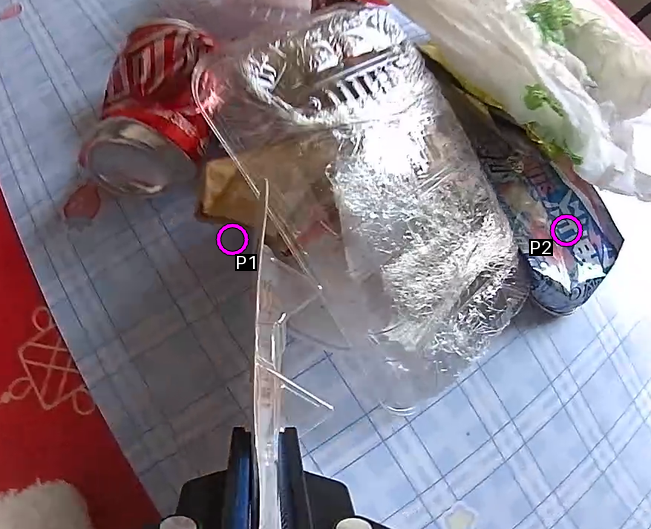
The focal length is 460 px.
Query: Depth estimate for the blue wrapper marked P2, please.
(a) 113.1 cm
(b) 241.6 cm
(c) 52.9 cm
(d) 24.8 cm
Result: (d) 24.8 cm
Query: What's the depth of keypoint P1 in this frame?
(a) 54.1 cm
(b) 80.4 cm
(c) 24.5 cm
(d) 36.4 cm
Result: (c) 24.5 cm
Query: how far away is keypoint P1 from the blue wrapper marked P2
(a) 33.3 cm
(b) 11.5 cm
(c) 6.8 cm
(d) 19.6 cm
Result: (d) 19.6 cm
